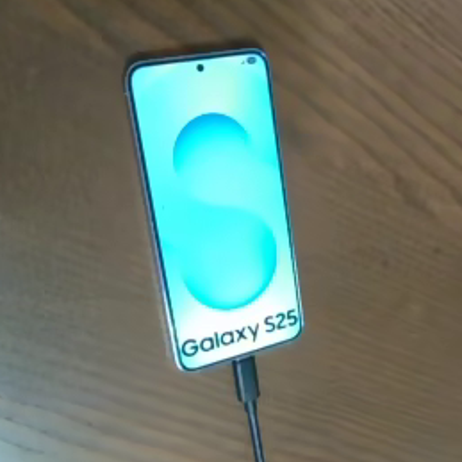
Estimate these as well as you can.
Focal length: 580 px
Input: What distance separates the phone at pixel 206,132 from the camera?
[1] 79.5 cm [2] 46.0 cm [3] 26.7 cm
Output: 3
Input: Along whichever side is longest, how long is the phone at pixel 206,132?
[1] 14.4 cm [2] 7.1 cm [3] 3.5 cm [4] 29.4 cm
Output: 1
